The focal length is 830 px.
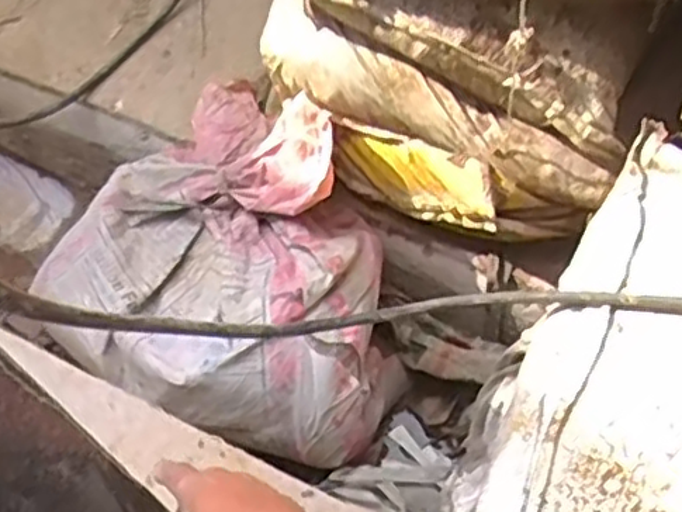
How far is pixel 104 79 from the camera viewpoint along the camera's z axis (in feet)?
3.385

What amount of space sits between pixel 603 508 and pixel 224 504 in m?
0.245

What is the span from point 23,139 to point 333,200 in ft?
1.498

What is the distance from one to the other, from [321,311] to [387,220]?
0.150 metres

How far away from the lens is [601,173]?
0.739m

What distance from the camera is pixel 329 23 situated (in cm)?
80.4

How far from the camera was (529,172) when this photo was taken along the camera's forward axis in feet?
2.534

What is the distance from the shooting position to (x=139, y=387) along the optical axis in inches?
33.37

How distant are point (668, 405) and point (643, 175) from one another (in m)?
0.193

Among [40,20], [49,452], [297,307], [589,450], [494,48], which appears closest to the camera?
[49,452]

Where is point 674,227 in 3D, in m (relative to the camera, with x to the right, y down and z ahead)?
(0.263, -0.023, 0.655)

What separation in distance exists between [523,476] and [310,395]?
280 mm

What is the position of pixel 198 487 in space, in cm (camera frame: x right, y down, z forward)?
(-8.1, 13.2, 47.9)

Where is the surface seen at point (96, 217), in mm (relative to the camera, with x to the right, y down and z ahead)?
(-265, -42, 908)

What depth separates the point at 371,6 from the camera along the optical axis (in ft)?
2.396

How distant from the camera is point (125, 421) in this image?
762 mm

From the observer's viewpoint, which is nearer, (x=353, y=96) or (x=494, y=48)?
(x=494, y=48)

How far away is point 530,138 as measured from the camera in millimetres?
750

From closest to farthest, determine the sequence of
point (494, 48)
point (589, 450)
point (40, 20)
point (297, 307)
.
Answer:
point (589, 450) → point (494, 48) → point (297, 307) → point (40, 20)

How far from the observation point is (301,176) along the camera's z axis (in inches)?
33.31

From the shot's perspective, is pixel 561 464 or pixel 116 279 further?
pixel 116 279

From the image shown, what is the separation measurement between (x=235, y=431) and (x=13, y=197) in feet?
1.714

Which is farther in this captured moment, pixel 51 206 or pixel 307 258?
pixel 51 206
